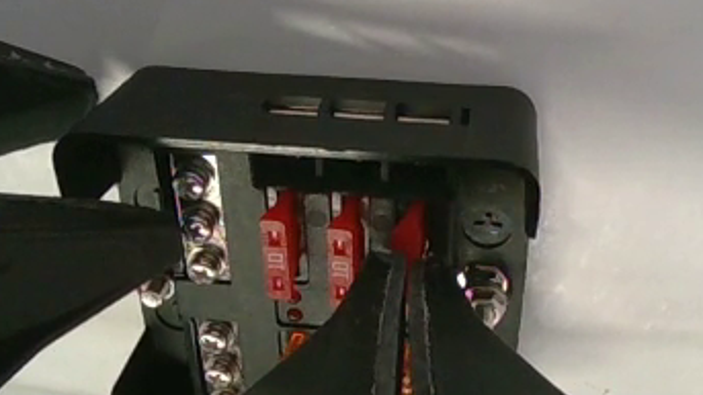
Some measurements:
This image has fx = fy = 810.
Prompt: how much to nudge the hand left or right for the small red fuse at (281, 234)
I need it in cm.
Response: 2.1 cm to the left

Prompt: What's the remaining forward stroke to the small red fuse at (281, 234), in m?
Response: 0.007 m

